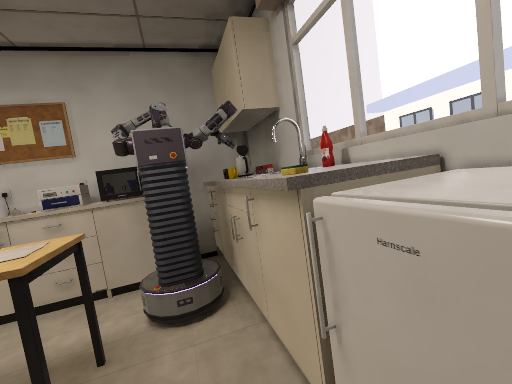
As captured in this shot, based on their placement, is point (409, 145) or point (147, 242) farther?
point (147, 242)

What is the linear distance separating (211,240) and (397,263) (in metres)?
2.734

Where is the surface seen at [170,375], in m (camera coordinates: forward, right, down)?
(1.243, -0.425, 0.912)

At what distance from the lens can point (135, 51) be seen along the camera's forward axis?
8.851ft

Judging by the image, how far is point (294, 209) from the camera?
0.805 meters

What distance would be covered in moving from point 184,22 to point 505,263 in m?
2.871

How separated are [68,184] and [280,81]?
2.325 meters

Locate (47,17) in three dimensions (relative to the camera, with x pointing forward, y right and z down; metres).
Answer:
(2.068, -1.724, -1.443)

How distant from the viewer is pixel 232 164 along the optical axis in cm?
306.9

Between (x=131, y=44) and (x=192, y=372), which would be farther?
(x=131, y=44)

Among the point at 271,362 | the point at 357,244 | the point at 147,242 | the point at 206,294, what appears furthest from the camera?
the point at 147,242

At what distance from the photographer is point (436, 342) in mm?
395

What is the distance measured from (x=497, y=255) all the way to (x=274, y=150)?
2130mm

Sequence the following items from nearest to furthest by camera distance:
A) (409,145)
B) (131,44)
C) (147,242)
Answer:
(409,145)
(147,242)
(131,44)

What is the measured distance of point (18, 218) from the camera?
199.1 cm

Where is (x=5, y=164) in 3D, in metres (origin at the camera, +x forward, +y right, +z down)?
(2.390, -2.393, -0.263)

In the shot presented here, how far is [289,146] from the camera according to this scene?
2.065m

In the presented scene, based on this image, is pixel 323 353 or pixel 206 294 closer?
pixel 323 353

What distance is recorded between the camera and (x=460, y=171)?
2.557 ft

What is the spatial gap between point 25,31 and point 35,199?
151.7 centimetres

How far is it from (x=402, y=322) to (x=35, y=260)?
3.748 ft

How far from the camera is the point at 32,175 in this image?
245.7cm

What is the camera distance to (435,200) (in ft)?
1.399
